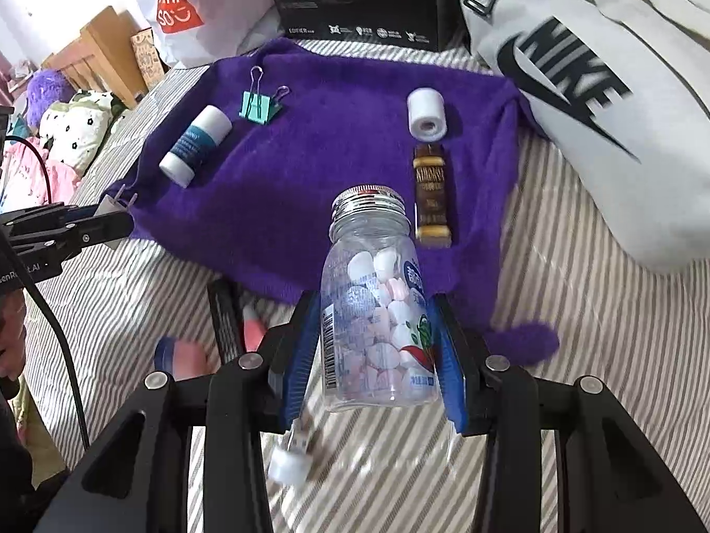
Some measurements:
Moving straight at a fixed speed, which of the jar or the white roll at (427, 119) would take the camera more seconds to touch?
The white roll
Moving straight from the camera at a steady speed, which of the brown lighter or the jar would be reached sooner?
The jar
